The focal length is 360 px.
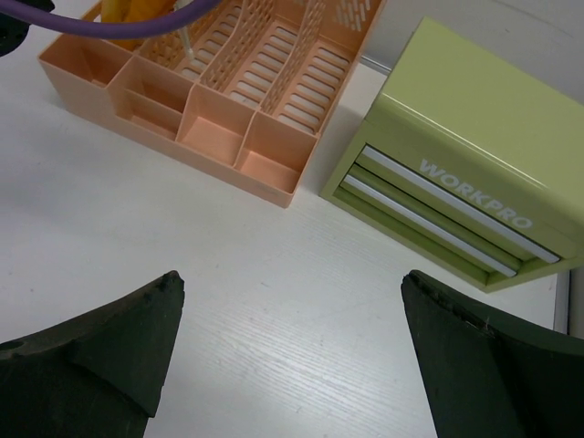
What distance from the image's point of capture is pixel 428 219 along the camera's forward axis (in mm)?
439

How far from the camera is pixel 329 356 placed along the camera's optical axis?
0.419 metres

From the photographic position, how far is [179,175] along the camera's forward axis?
0.463m

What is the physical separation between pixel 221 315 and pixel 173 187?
172 mm

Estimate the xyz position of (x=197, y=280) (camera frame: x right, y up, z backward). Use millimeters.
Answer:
(-116, -70, -420)

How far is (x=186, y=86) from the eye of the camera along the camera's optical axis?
0.429 m

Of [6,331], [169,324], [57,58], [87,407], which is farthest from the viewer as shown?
[57,58]

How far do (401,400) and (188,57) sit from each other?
54.4 cm

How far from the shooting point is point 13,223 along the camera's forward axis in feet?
1.321

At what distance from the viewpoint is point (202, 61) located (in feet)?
1.750

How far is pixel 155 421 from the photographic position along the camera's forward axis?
36.2 cm

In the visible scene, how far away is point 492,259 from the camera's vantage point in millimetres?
442

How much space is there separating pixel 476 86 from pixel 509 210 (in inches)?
5.12

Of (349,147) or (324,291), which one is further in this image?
(324,291)

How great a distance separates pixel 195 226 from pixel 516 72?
15.68 inches

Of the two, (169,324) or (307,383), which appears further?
(307,383)

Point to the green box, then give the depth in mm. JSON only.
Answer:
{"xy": [456, 155], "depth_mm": 340}

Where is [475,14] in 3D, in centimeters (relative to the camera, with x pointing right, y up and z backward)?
(28.4, 32.7, -56.0)
